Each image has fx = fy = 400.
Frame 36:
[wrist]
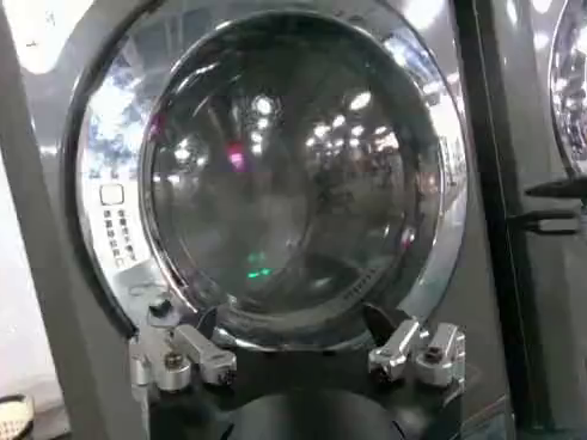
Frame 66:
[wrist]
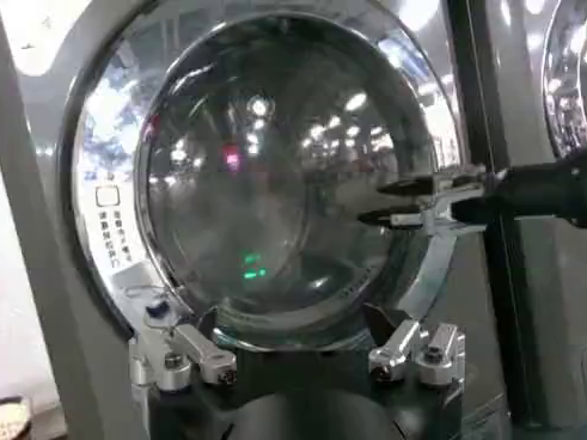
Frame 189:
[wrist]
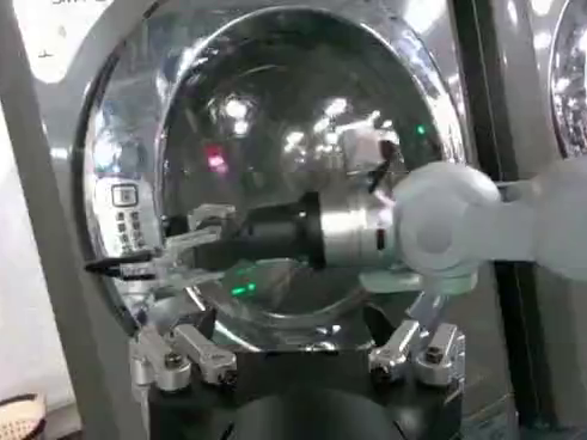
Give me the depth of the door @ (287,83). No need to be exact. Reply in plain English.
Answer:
From where the picture was taken, the door @ (287,83) is about 561 mm away.
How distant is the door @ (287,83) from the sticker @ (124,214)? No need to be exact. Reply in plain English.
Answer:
Between the sticker @ (124,214) and the door @ (287,83), the distance is 289 mm.
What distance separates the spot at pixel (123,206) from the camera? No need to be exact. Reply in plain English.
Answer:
The z-distance from the camera to the spot at pixel (123,206) is 437 mm.
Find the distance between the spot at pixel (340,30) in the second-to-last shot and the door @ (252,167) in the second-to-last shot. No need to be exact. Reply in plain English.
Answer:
In the real scene, the spot at pixel (340,30) in the second-to-last shot and the door @ (252,167) in the second-to-last shot are separated by 219 mm, point to point.
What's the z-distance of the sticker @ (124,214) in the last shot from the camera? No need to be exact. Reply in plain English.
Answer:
The camera is separated from the sticker @ (124,214) in the last shot by 437 mm.
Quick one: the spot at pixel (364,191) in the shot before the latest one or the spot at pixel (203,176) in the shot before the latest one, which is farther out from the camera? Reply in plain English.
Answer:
Of the spot at pixel (203,176) in the shot before the latest one and the spot at pixel (364,191) in the shot before the latest one, the one farther from the camera is the spot at pixel (364,191) in the shot before the latest one.
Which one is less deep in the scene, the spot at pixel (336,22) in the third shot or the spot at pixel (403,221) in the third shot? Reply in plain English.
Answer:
In the comparison between the spot at pixel (336,22) in the third shot and the spot at pixel (403,221) in the third shot, the closer to the camera is the spot at pixel (403,221) in the third shot.
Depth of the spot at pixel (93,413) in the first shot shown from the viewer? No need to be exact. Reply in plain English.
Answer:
Along the camera's viewing axis, the spot at pixel (93,413) in the first shot shown is 442 mm out.
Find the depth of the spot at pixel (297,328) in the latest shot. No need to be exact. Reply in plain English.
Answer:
The spot at pixel (297,328) in the latest shot sits 557 mm from the camera.
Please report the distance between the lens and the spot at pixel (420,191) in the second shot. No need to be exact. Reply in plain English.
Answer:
The depth of the spot at pixel (420,191) in the second shot is 470 mm.
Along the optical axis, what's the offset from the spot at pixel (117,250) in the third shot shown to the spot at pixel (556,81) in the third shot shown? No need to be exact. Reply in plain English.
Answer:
The camera's distance to the spot at pixel (556,81) in the third shot shown is greater than its distance to the spot at pixel (117,250) in the third shot shown by 290 mm.
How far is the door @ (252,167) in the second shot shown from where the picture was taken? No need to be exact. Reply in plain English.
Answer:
The door @ (252,167) in the second shot shown has a depth from the camera of 544 mm.
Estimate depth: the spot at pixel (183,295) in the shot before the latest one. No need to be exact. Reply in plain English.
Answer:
As far as I can tell, the spot at pixel (183,295) in the shot before the latest one is 472 mm from the camera.
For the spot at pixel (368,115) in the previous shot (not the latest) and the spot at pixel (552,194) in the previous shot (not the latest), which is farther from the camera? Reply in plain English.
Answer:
Between the spot at pixel (368,115) in the previous shot (not the latest) and the spot at pixel (552,194) in the previous shot (not the latest), the greater distance from the camera belongs to the spot at pixel (368,115) in the previous shot (not the latest).
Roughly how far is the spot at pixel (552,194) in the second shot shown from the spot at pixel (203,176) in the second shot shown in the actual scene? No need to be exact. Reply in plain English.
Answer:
Taking depth into account, the spot at pixel (552,194) in the second shot shown and the spot at pixel (203,176) in the second shot shown are 379 mm apart.
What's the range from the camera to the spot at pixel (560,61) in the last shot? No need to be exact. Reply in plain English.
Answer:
The estimated depth of the spot at pixel (560,61) in the last shot from the camera is 727 mm.
